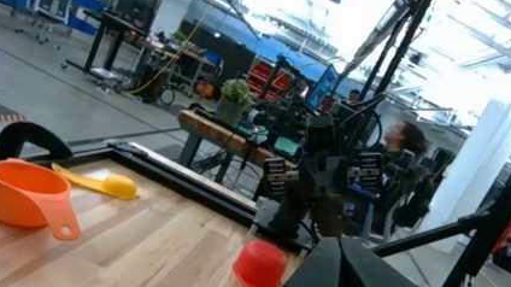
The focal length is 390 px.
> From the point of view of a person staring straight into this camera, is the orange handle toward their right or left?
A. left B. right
B
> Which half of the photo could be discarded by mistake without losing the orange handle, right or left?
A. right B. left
A
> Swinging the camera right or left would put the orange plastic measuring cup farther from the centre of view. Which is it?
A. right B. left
A
